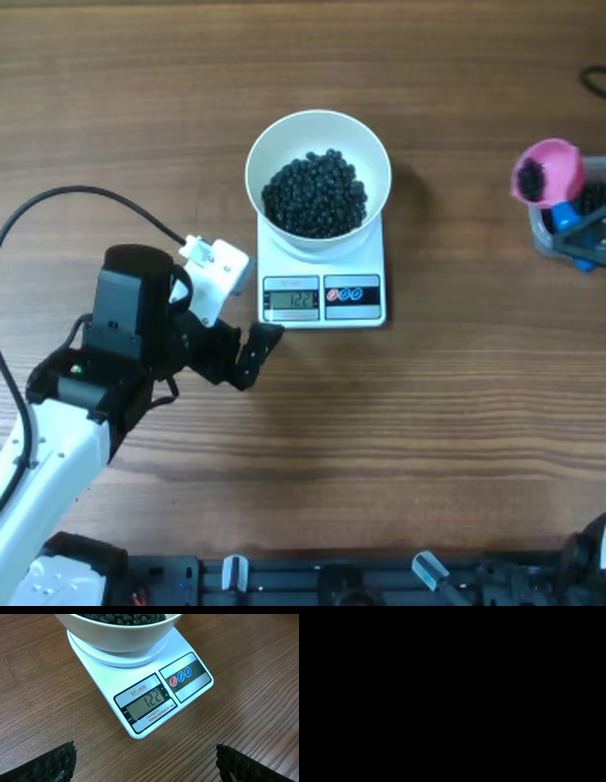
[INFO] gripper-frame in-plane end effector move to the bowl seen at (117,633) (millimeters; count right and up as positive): [-27, 65]
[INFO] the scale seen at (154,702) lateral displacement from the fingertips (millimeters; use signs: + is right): 6
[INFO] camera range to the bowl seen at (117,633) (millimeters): 130
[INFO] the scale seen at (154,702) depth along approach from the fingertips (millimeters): 106
